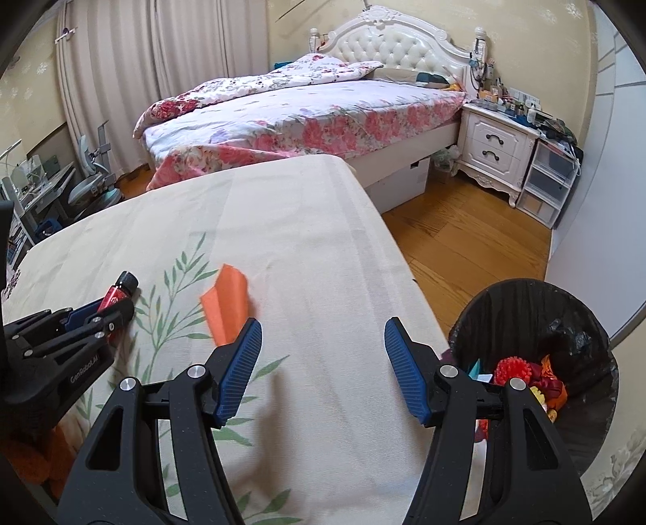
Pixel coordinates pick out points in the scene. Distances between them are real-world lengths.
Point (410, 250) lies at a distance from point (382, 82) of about 126.3 cm.
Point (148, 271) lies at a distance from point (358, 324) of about 19.3 cm.
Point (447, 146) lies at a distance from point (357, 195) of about 150.1 cm.
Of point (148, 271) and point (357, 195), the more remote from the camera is point (357, 195).
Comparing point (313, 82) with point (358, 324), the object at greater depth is point (313, 82).
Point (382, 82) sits 140.3 cm from the camera.
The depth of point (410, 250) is 108.3 cm.
